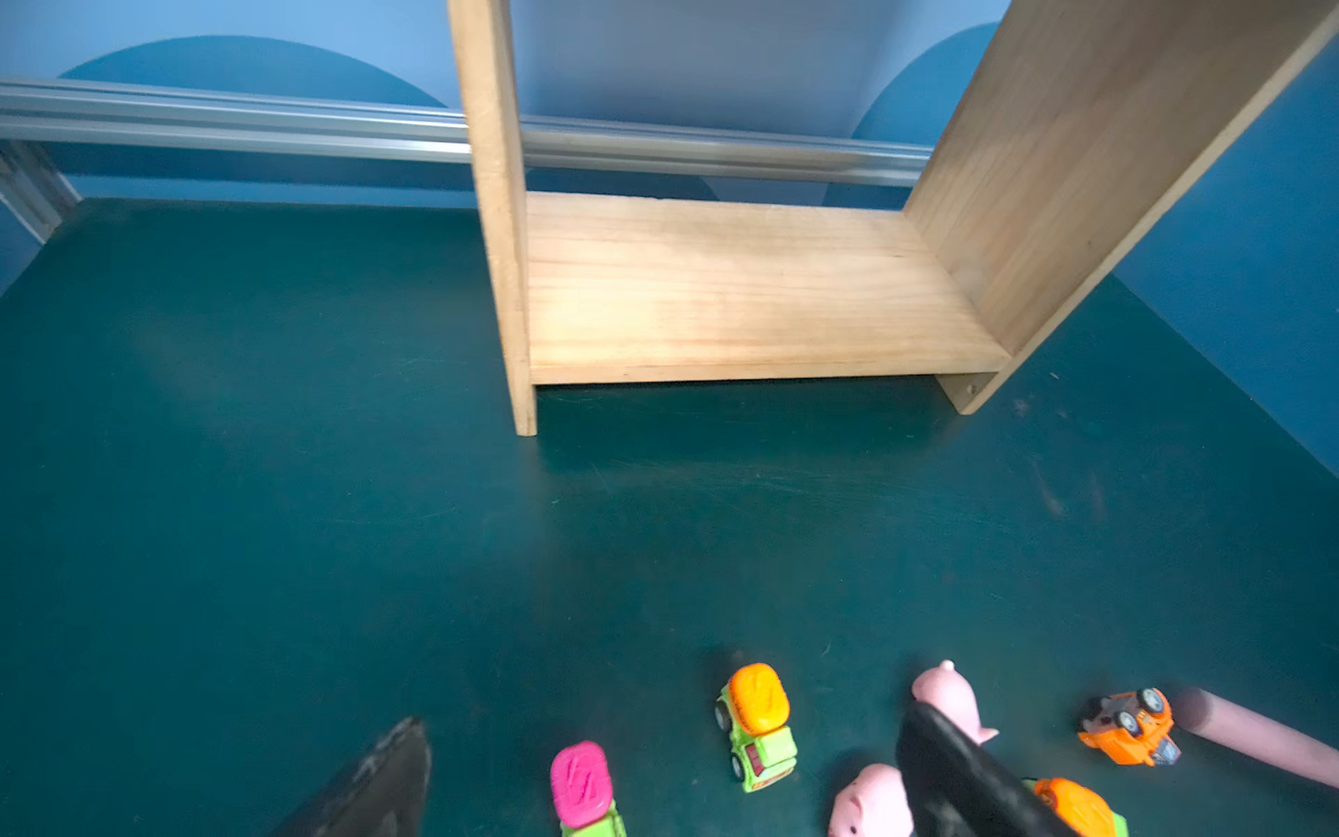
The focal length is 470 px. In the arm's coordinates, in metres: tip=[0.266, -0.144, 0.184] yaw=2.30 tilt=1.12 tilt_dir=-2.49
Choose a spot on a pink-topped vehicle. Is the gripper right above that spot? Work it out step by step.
Pink-topped vehicle: at (583, 787)
Going straight down, the gripper lands at: (605, 794)
Gap right in the image ≈ -0.011 m
Gap up in the image ≈ 0.003 m
Image right, in the arm's axes = (cos(yaw), sin(yaw)) = (cos(2.30), sin(2.30)) = (-0.666, 0.746)
Image up, in the arm's axes = (-sin(yaw), cos(yaw)) = (-0.746, -0.666)
Move = gap right * image right + gap up * image up = -0.011 * (-0.666, 0.746) + 0.003 * (-0.746, -0.666) = (0.005, -0.010) m
Goal = tip + move = (0.266, -0.144) + (0.005, -0.010) = (0.271, -0.154) m
Distance to move = sqrt(0.005^2 + (-0.010)^2) = 0.011 m
Lined up (within 0.02 m)? 0.011 < 0.02, so yes
